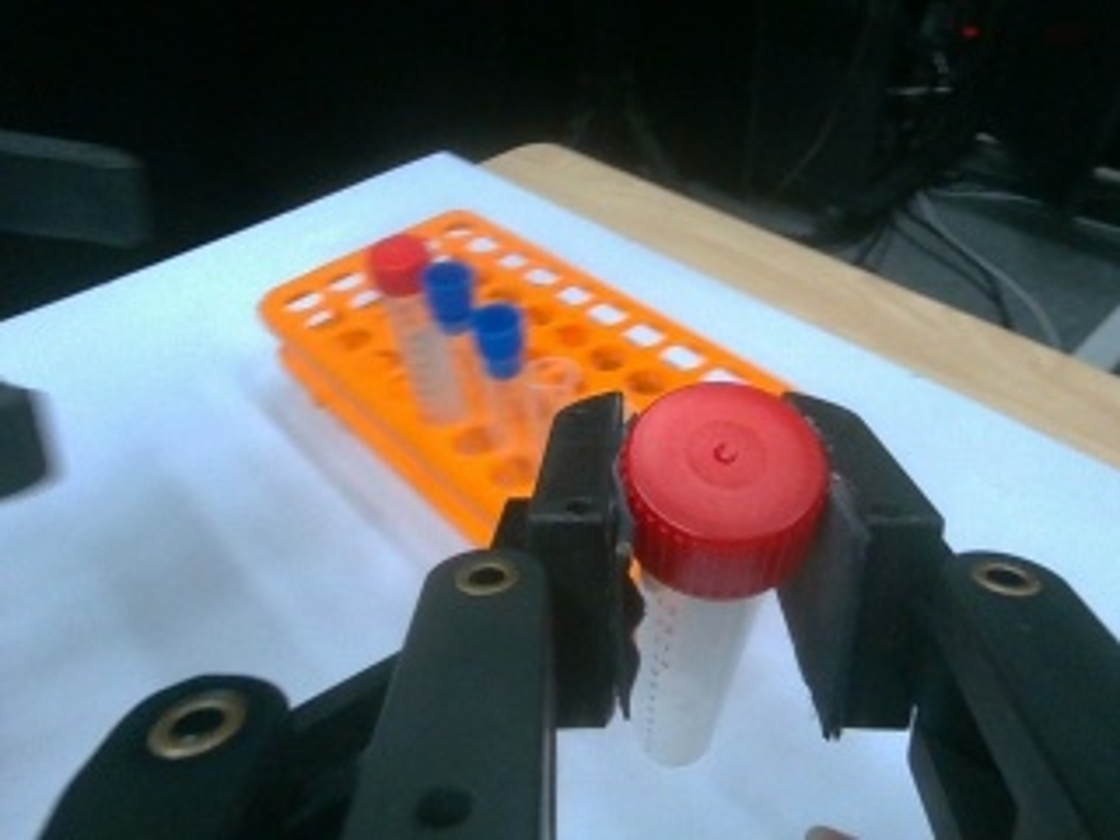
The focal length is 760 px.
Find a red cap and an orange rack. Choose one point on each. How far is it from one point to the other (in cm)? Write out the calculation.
Red cap: at (722, 460), depth ≈ 7.4 cm
Orange rack: at (638, 355), depth ≈ 31.5 cm
Offset across the image ≈ 3.0 cm
Depth offset = 31.5 − 7.4 = 24.1 cm
Total distance = √(offset across the image² + depth offset²) = √(3.0² + 24.1²) = 24.3 cm
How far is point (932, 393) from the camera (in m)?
0.368
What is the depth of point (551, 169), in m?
0.603
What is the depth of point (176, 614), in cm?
28.4
